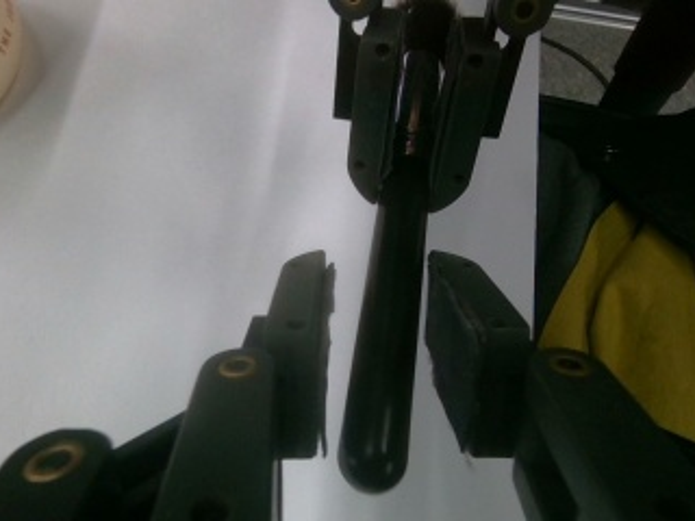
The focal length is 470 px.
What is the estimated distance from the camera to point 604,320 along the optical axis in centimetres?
25.8

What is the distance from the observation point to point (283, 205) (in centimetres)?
19.9

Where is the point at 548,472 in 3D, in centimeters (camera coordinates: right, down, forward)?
(2.8, 3.0, 6.7)

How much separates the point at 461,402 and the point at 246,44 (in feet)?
0.668

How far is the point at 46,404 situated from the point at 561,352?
17.2 centimetres

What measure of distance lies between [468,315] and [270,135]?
15.4 cm

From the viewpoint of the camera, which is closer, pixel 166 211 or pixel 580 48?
pixel 166 211

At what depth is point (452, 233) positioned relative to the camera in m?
0.202

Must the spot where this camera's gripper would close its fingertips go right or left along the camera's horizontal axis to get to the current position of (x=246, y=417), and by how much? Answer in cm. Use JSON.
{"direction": "left", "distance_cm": 1.9}

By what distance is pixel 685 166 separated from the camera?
11.23 inches

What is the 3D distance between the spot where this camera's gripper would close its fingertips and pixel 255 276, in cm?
8.5

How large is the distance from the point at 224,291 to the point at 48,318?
66 millimetres

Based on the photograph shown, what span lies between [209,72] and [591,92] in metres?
1.138

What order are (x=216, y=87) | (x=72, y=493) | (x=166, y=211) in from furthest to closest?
(x=216, y=87)
(x=166, y=211)
(x=72, y=493)

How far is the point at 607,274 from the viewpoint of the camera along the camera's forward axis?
0.270m

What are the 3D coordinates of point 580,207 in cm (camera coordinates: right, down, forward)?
(14.2, -3.2, 29.1)

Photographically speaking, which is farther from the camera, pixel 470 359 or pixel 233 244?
pixel 233 244

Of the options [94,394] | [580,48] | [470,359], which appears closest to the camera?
[470,359]

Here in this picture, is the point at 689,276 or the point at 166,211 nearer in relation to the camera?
the point at 166,211

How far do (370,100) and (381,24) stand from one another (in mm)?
15

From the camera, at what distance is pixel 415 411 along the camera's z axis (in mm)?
178

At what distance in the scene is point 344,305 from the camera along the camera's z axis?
7.37 inches

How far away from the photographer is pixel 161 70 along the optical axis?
0.215 metres

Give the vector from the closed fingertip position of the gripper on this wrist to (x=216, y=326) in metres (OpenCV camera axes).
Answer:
(-0.057, 0.018, 0.066)

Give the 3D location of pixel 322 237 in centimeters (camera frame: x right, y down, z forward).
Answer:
(-1.1, -0.9, 19.6)

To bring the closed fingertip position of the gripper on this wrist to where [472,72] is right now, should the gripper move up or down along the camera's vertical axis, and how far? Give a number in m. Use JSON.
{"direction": "up", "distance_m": 0.045}

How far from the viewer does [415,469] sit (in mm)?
171
